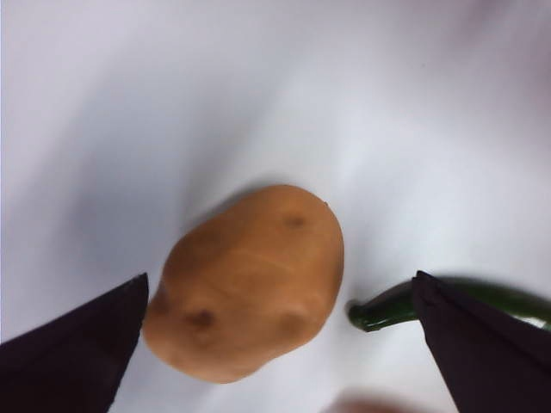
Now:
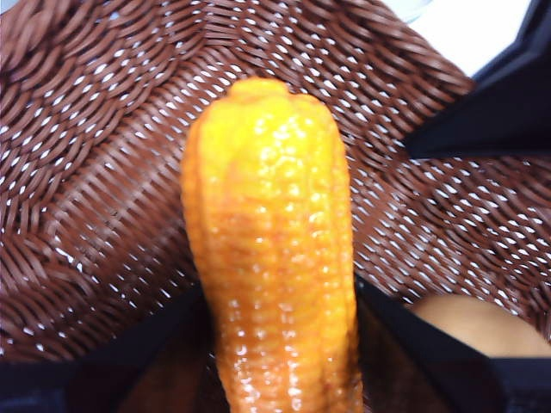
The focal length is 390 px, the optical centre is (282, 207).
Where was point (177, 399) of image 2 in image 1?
on the gripper
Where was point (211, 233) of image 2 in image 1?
moved
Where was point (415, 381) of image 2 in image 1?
on the gripper
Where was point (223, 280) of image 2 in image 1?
moved
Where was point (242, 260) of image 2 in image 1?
moved
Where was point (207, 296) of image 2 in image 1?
on the gripper
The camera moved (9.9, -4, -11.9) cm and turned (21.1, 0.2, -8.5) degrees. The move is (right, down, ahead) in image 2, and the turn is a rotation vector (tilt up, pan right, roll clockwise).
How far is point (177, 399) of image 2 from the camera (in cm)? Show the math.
In image 1: it moves with the camera, so can't triangulate
Depth by eye ≈ 9.5 cm
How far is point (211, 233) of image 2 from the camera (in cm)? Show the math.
In image 1: it moved, so can't triangulate
Depth by eye ≈ 9.7 cm
